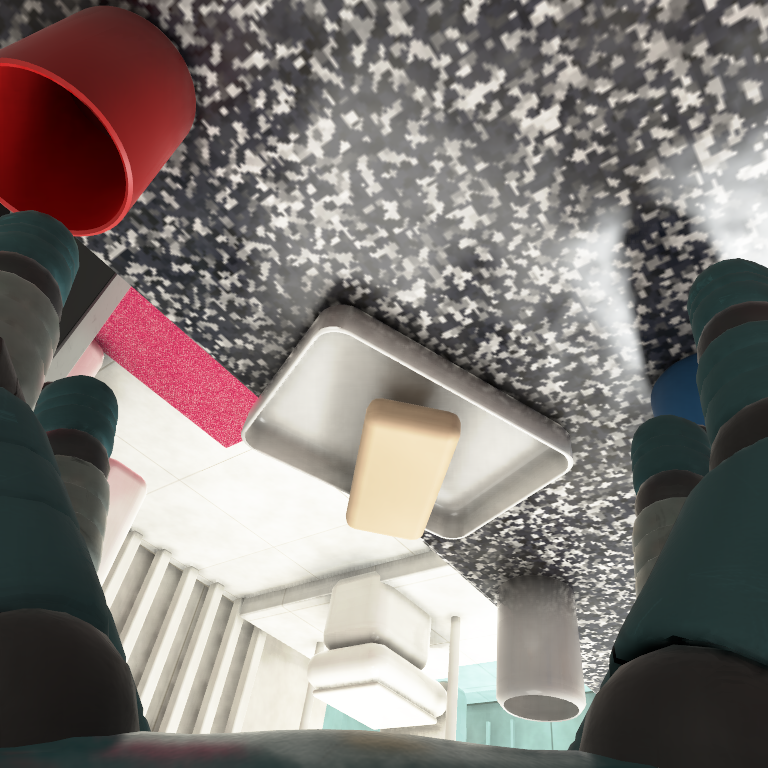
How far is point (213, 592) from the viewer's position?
2443mm

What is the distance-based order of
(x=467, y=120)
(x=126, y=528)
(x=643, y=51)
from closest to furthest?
(x=643, y=51)
(x=467, y=120)
(x=126, y=528)

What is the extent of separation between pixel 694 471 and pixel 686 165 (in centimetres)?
19.2

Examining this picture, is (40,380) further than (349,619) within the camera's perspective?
No

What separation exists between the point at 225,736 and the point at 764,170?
300mm

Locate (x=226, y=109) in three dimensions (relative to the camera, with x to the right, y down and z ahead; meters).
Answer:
(-0.070, -0.122, 0.271)

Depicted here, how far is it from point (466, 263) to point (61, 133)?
0.631ft

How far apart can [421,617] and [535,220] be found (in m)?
2.14

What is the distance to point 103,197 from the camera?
25.2 cm

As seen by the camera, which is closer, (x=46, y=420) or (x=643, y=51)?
(x=46, y=420)

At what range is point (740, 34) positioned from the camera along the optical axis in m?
0.23

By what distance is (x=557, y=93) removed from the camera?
0.814ft

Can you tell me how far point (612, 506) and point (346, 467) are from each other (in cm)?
19.2

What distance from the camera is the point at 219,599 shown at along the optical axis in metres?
2.45

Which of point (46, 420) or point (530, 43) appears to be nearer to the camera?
point (46, 420)

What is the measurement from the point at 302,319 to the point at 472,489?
0.18 meters

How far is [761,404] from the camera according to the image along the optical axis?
76mm

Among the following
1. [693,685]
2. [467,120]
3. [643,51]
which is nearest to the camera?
[693,685]

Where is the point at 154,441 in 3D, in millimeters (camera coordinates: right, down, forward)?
(-699, 175, 1856)

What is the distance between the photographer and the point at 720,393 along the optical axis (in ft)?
0.28

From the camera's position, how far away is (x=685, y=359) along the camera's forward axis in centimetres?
32.9

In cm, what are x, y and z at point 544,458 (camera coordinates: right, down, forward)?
(10.5, 4.9, 39.8)

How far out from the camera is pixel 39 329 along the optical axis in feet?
0.29
